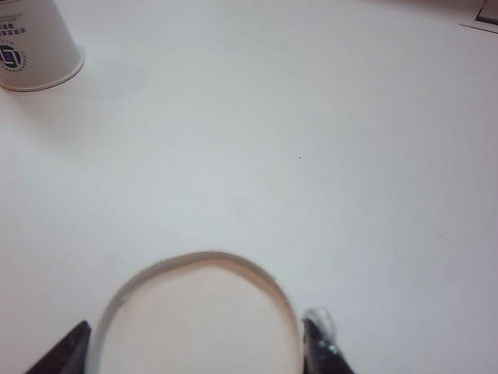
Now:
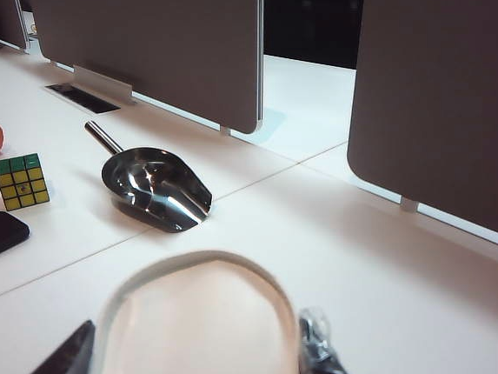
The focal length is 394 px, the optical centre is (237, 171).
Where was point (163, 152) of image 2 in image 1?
out of view
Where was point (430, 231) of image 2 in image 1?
out of view
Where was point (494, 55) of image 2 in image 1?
out of view
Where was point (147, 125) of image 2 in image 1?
out of view
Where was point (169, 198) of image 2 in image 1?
out of view
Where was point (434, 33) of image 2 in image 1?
out of view
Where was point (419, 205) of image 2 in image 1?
out of view
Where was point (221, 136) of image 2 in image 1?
out of view
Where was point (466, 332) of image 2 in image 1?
out of view
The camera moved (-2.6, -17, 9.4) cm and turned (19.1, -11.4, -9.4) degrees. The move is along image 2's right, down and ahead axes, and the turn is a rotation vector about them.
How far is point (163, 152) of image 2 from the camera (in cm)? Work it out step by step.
Match in image 1: out of view, so can't triangulate
Depth ≈ 60.7 cm
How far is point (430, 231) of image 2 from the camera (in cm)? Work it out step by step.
Match in image 1: out of view, so can't triangulate
Depth ≈ 50.2 cm
